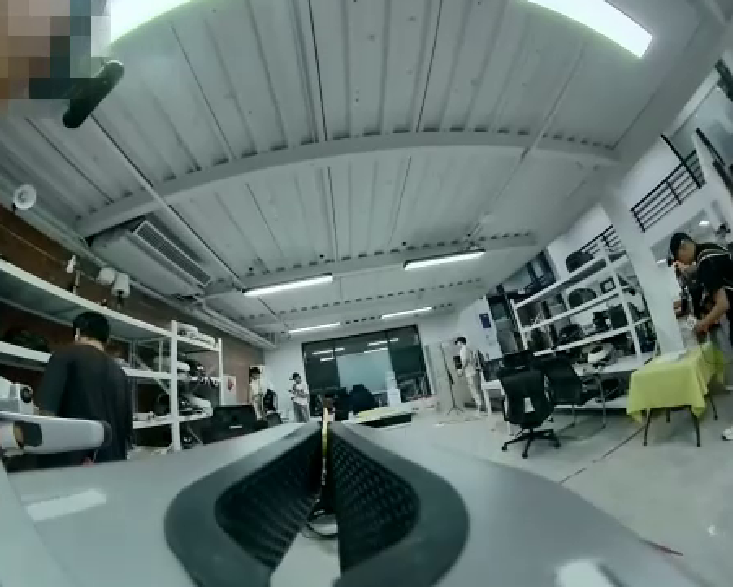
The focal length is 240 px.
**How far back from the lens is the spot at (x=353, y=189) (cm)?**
Its depth is about 236.1 cm.

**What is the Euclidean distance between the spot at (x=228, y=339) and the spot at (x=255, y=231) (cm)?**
It comes to 273.1 cm.

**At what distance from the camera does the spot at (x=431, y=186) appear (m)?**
It's about 2.553 m away.

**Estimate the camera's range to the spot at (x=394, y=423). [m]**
Roughly 1.961 m from the viewpoint.

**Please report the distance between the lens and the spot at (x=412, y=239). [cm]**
I'd say 350.6 cm.

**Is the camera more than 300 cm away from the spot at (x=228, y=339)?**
yes

